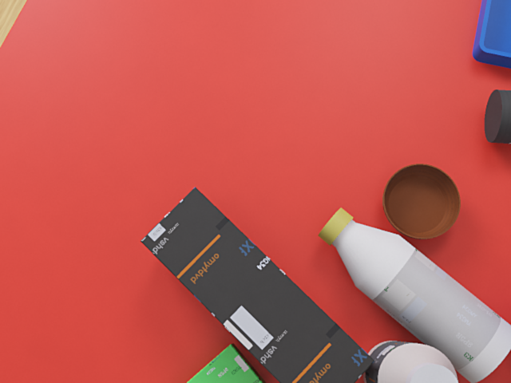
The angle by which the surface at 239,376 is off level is 0 degrees.
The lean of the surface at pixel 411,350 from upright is 25 degrees.
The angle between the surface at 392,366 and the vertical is 25 degrees.
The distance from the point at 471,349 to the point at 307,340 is 5 inches.
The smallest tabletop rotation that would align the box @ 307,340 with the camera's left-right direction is 44 degrees.
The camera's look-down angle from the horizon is 78 degrees.
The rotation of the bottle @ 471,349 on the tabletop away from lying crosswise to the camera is 41 degrees.
